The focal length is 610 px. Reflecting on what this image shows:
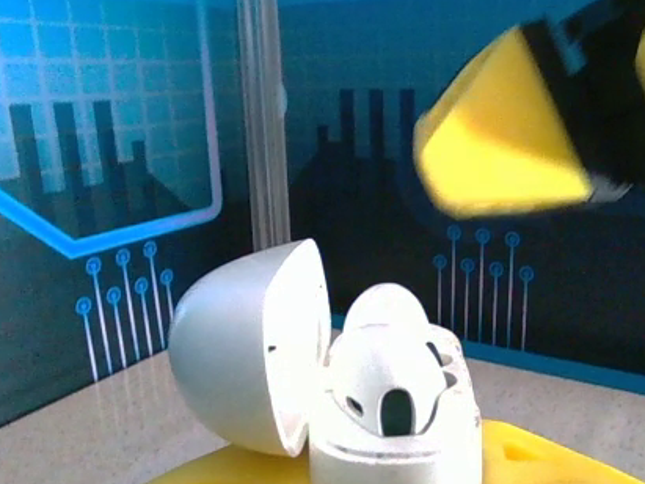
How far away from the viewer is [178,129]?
752 millimetres

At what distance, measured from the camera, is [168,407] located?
2.053 feet

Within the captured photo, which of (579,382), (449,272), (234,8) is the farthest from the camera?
(234,8)

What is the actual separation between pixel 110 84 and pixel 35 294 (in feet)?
0.756

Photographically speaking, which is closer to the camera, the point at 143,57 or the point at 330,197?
the point at 143,57

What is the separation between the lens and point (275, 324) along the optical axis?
0.070 m

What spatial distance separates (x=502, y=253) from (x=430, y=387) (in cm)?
66.0

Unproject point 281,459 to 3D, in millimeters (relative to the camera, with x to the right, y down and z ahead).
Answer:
(-5, 26, 75)

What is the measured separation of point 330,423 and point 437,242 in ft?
2.272

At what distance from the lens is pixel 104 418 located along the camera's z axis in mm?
615

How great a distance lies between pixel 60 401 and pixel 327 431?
0.659 metres

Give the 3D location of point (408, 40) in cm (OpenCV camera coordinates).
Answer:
(10.2, -23.7, 70.8)

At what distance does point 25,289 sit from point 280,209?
13.46 inches

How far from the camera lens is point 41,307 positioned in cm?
63.7

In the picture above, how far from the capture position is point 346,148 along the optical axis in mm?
791

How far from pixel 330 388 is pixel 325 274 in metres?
0.786

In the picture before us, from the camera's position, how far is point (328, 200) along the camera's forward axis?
82.6cm

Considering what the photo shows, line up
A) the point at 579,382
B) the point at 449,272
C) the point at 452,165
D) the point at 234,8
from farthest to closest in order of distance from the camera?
the point at 234,8 → the point at 449,272 → the point at 579,382 → the point at 452,165

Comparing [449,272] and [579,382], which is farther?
[449,272]

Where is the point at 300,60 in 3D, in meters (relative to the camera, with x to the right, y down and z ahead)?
(-0.027, -0.236, 0.799)

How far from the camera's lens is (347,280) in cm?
83.8

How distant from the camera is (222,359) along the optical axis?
0.068 m
